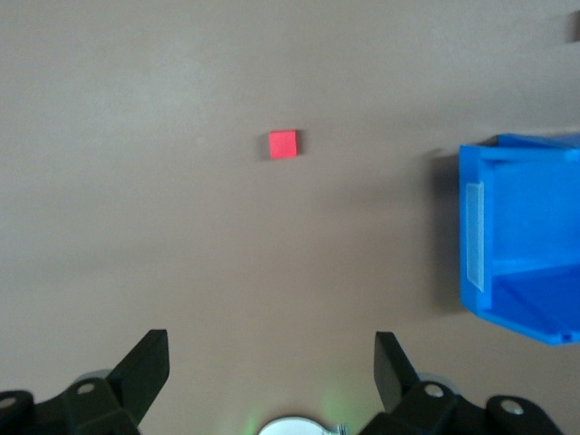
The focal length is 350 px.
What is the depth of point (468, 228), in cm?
49.2
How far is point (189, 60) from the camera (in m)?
0.469
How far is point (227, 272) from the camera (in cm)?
56.5
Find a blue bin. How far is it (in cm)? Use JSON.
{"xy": [520, 183], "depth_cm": 51.4}
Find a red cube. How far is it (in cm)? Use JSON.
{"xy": [283, 140], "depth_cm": 47.7}
